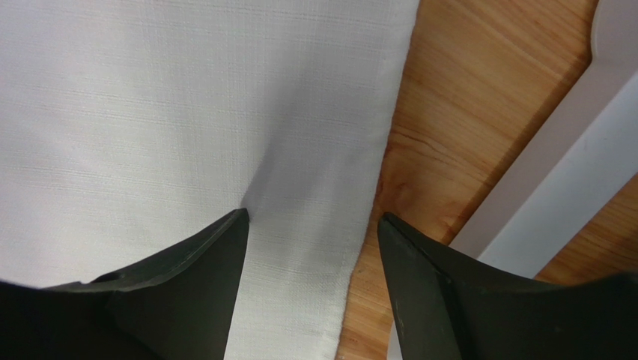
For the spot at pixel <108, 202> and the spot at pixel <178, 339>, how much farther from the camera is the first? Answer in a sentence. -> How much farther the spot at pixel <108, 202> is than the spot at pixel <178, 339> from the camera: 0.077 m.
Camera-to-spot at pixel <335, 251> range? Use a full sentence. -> The camera's distance to the spot at pixel <335, 251> comes out to 0.159 m.
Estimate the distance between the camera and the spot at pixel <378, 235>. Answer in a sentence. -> From where the picture was taken, the spot at pixel <378, 235> is about 0.155 m away.
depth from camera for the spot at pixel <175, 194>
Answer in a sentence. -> The estimated depth of the spot at pixel <175, 194> from the camera is 0.150 m.
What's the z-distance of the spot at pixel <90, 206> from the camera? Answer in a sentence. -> The spot at pixel <90, 206> has a depth from the camera of 0.155 m.
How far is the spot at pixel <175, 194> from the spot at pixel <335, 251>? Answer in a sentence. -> The distance of the spot at pixel <175, 194> from the spot at pixel <335, 251> is about 0.081 m.
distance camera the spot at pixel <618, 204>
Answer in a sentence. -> From where the picture was taken, the spot at pixel <618, 204> is about 0.142 m away.
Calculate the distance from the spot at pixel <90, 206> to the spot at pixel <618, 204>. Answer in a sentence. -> The Euclidean distance from the spot at pixel <90, 206> to the spot at pixel <618, 204> measures 0.244 m.
